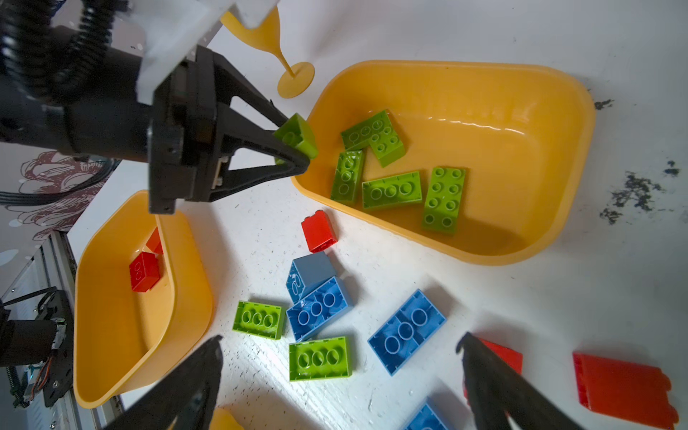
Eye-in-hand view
[request] Which side of the blue brick near (416, 320) is the blue lego near (311, 271) on, left or right?
[reply] Left
[request] If the picture were flipped upside down, would the green lego near (319, 359) be below the blue lego near (311, 271)?
[reply] No
[request] From the camera's view, is it untrue that the blue lego near (311, 271) is not to the left of the blue brick near (416, 320)?
[reply] Yes
